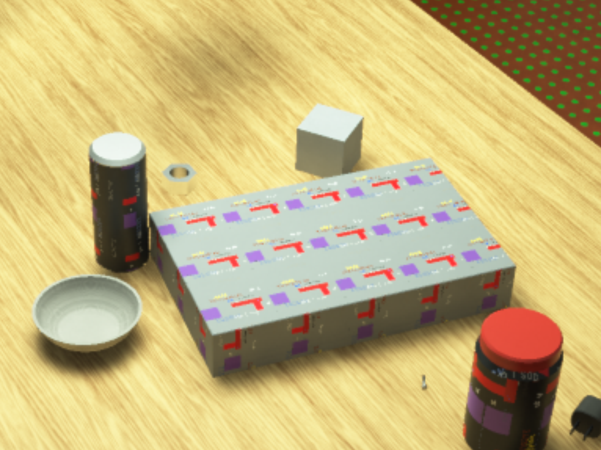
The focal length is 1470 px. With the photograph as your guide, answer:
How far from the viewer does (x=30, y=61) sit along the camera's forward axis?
1742 mm

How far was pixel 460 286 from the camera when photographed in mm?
1375

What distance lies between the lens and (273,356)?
1337 millimetres

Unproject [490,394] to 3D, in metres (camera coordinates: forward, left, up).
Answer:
(1.207, -0.157, -0.140)

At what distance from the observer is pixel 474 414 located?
4.053ft

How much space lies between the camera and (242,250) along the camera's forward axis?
139.0cm

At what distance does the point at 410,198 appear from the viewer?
1467 millimetres

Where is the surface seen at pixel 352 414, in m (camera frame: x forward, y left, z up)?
(1.294, -0.046, -0.168)

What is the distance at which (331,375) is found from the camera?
1.33m

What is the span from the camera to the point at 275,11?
1.86 meters

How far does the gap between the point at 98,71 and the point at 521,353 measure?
0.74 meters

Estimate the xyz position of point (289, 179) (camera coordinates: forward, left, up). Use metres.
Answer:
(1.575, 0.012, 0.049)

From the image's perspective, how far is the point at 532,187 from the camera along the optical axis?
1.58 meters
